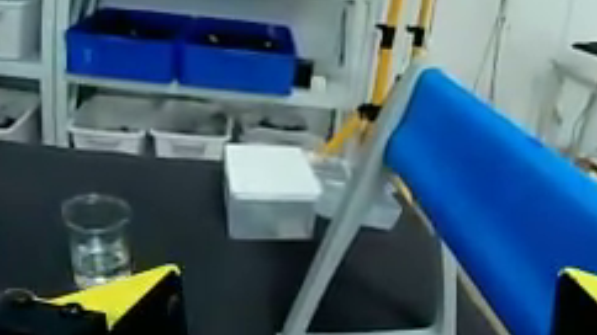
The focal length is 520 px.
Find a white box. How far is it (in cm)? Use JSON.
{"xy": [272, 183], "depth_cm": 58.6}
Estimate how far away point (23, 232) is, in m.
0.47
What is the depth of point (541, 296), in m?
0.18
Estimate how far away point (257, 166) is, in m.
0.62
